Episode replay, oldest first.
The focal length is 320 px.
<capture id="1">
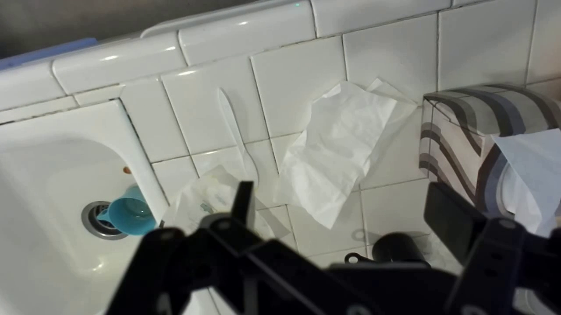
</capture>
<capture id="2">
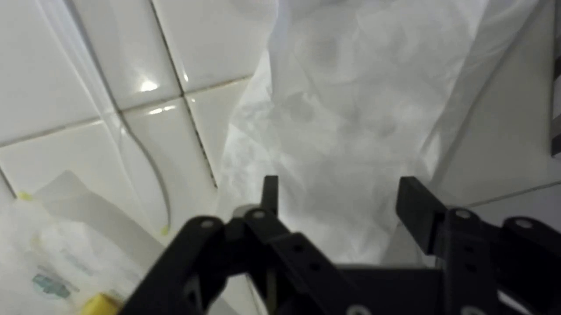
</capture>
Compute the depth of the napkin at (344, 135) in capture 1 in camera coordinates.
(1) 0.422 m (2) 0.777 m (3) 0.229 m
1
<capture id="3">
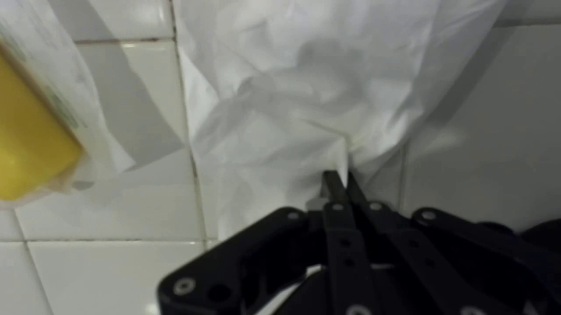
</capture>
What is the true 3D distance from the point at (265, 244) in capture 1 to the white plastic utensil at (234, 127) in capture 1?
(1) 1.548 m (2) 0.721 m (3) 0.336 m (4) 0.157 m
3
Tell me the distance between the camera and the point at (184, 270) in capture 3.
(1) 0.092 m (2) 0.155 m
1
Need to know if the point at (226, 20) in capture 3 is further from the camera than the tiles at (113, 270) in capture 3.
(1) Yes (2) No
2
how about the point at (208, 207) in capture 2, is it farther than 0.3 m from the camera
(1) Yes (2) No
2
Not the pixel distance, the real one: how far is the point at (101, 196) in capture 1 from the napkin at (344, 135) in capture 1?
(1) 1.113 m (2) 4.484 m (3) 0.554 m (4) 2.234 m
3
